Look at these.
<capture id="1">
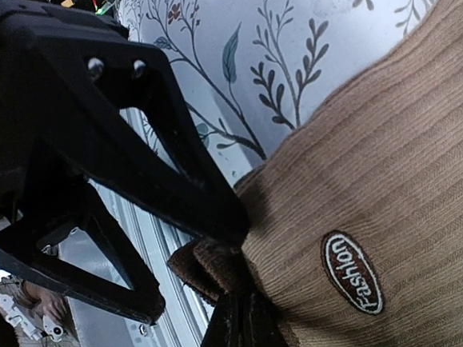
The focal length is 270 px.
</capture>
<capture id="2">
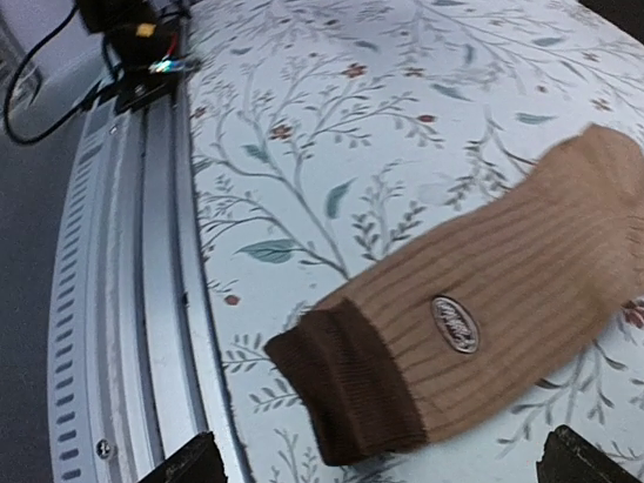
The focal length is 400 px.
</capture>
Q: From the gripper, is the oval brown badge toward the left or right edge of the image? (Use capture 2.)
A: right
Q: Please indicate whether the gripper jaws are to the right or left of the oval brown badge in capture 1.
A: left
